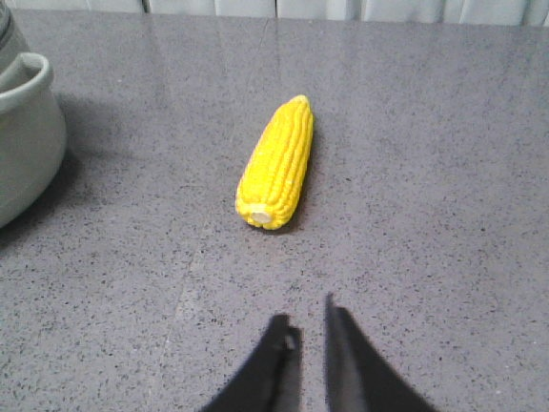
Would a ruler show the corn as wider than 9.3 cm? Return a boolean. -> false
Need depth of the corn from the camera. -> 36.8 cm
